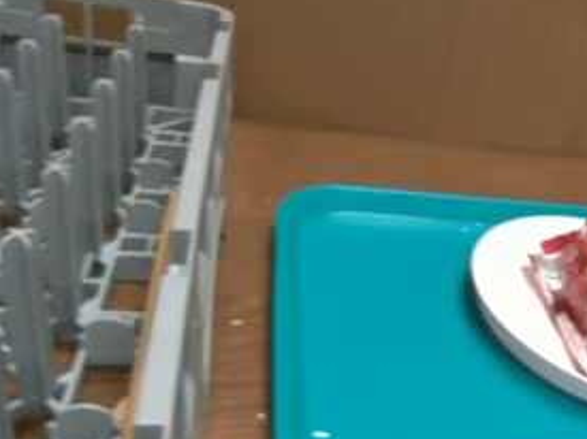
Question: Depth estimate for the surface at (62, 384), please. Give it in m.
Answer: 0.31m or so.

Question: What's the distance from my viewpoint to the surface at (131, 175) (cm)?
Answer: Depth: 48cm.

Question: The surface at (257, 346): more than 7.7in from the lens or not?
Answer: Yes

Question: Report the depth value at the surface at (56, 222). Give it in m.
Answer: The camera is 0.32m from the surface at (56, 222).

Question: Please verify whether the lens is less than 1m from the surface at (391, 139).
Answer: Yes

